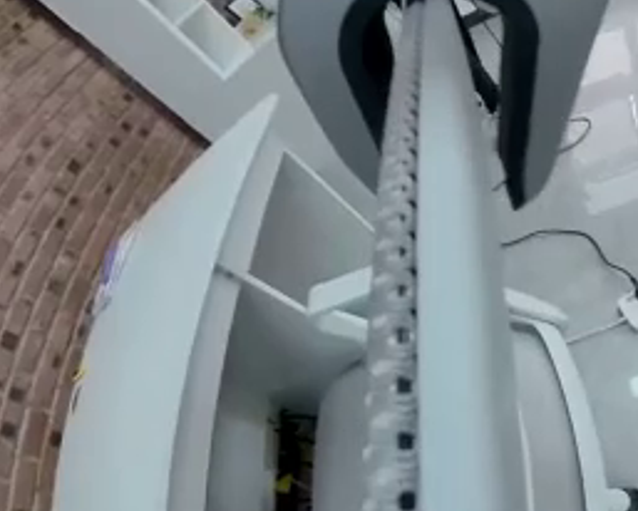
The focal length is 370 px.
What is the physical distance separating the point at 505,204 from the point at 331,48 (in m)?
1.17

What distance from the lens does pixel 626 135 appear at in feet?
3.09

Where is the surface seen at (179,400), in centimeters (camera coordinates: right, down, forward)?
(-15.7, 14.7, 40.8)

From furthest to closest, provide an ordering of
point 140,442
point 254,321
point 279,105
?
1. point 279,105
2. point 254,321
3. point 140,442

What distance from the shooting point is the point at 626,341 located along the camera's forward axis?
641 millimetres

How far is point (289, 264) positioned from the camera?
100.9 cm

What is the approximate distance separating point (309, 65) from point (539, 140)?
9.0 centimetres

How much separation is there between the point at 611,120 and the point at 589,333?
2.677ft

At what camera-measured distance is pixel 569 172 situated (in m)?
1.02

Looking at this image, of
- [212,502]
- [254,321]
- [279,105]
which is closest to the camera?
[254,321]

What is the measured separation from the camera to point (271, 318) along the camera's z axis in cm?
66.8

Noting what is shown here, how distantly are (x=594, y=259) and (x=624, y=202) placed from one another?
0.21 meters

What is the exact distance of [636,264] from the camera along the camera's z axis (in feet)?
2.33

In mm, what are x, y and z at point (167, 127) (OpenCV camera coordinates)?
(-570, -470, 1482)

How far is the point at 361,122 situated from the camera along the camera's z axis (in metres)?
0.14

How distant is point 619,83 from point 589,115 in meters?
0.21

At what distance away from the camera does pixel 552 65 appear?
112 mm

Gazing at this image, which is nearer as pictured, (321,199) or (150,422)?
(150,422)

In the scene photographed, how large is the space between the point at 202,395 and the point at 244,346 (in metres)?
0.32

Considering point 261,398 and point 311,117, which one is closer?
point 261,398

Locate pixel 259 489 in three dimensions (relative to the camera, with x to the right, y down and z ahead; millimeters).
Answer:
(-185, 558, 862)

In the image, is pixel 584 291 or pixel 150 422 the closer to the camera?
pixel 150 422

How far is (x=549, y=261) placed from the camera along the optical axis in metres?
0.91
